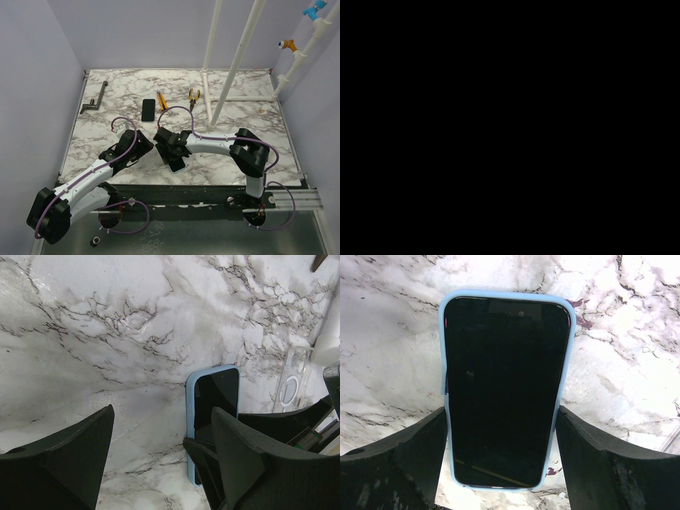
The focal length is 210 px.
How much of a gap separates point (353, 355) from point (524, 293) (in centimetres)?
11.5

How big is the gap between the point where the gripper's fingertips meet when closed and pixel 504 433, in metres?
0.017

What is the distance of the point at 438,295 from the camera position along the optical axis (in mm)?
117

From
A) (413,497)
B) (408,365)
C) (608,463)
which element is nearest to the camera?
(608,463)

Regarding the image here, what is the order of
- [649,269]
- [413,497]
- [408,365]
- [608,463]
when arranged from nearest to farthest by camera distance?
[608,463]
[413,497]
[649,269]
[408,365]

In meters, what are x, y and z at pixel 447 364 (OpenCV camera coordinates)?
(-0.040, -0.012, 0.130)

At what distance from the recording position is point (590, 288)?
0.116 meters

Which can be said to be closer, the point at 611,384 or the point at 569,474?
the point at 569,474

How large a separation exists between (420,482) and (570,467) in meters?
0.075

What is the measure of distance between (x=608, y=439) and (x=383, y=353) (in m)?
0.137

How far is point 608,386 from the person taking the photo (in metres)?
0.144

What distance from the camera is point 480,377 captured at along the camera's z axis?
5.25 inches

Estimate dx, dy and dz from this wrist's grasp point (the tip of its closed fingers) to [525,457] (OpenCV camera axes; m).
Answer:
(0.017, 0.038, 0.012)

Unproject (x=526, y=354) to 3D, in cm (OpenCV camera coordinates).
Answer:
(0.9, -1.8, 12.7)

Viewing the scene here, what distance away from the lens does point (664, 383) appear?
143 mm

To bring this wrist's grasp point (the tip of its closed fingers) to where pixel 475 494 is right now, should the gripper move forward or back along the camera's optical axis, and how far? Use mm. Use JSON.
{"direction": "forward", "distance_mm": 45}

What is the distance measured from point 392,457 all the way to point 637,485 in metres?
0.079

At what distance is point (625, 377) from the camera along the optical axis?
14.1 cm

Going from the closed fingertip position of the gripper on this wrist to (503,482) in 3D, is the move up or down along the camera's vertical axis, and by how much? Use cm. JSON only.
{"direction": "down", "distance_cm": 6.3}

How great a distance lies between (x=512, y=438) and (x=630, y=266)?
0.129 m

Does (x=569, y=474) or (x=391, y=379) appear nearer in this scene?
(x=569, y=474)

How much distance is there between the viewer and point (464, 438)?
153 millimetres

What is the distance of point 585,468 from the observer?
8.7cm

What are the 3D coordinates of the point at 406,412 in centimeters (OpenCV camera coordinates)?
(-7.8, 2.1, 15.2)

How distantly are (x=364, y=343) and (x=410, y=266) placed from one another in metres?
0.056

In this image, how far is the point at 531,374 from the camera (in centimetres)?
13.3

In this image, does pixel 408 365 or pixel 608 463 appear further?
pixel 408 365
